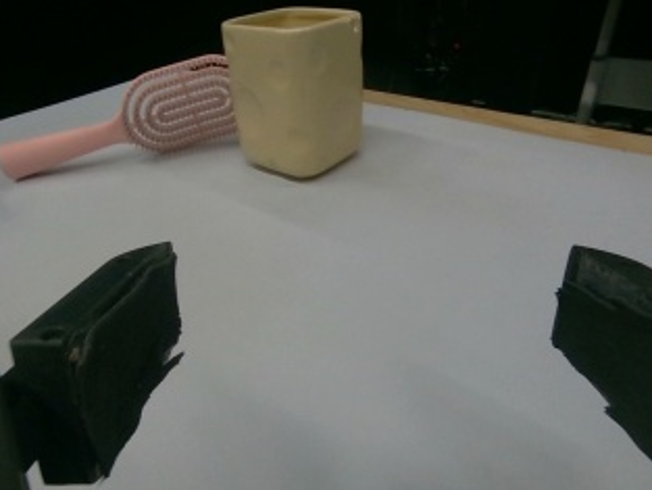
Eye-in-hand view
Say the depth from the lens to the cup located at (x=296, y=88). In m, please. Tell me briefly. 0.305 m.
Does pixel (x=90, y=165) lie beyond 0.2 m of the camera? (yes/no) Yes
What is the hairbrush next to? The hairbrush is next to the cup.
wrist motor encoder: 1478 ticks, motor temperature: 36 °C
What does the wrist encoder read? The wrist motor encoder reads 1478 ticks.
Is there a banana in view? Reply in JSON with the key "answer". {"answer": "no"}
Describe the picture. A pink hairbrush and a cream-coloured cup sit on a white table, with two dark gripper fingers in the foreground.
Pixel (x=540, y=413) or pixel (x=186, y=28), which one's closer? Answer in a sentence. Pixel (x=540, y=413) is in front.
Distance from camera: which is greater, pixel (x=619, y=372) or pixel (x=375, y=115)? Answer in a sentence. It's pixel (x=375, y=115).
